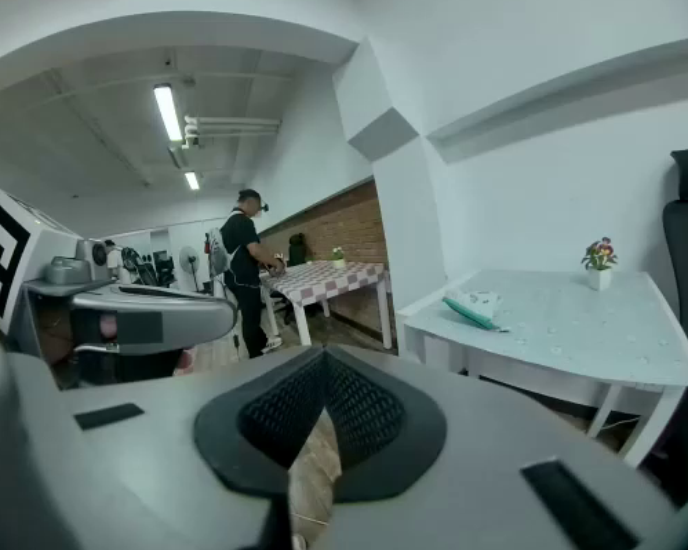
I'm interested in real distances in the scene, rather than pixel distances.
Query: What's the as-the-crow-flies distance from point (313,188) to point (305,328)? Roughly is fine.
Result: 1.5 meters
Query: How far would I have to move to get from point (188,175) to point (292,219) in a straight line? Roughly is fine.
Result: 2.9 meters
Query: what is distance between point (360,342) and point (447,226)
Roughly is fine.
Result: 1.4 meters
Query: What's the depth to point (292,219)? Roughly is fine.
Result: 3.1 meters
